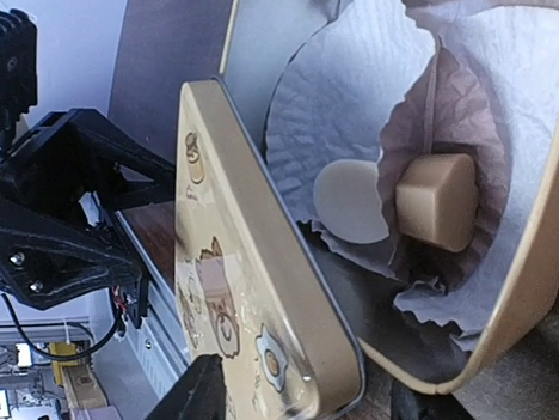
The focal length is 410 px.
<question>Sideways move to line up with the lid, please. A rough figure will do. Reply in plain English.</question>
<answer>Taken left-right from the claw, the lid is located 13 millimetres left.</answer>
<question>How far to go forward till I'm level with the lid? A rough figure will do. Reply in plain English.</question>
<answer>Ignoring sideways offset, the lid is ahead of the fingertips along the tool axis by 12 millimetres.</answer>
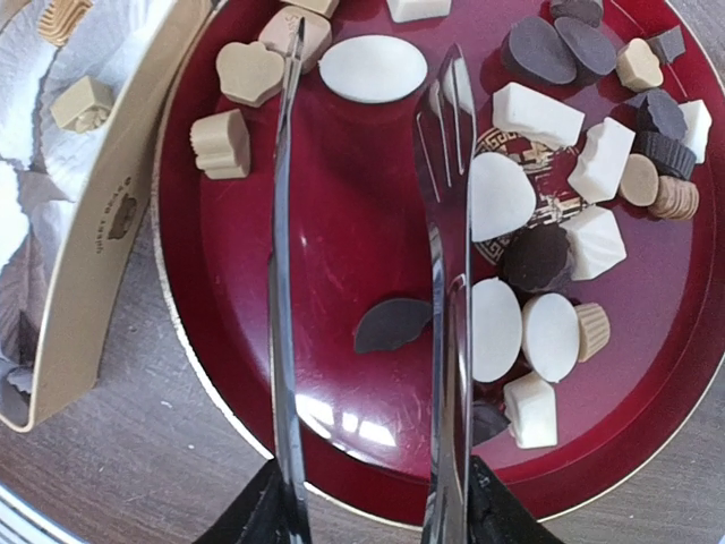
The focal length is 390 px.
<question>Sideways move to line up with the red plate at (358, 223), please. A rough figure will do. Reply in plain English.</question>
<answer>Taken left-right from the claw, the red plate is located 6 millimetres left.</answer>
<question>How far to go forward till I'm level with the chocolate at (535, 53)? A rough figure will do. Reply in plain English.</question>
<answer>Ignoring sideways offset, the chocolate at (535, 53) is ahead of the fingertips along the tool axis by 95 millimetres.</answer>
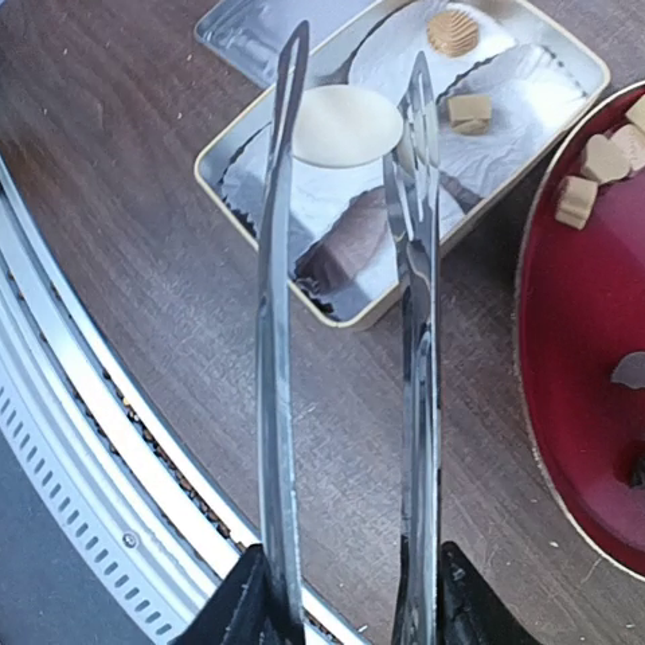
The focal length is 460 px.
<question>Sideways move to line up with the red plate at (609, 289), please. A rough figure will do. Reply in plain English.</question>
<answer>Taken left-right from the claw, the red plate is located 138 millimetres right.</answer>
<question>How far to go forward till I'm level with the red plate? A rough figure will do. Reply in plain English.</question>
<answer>Ignoring sideways offset, the red plate is ahead of the fingertips along the tool axis by 141 millimetres.</answer>
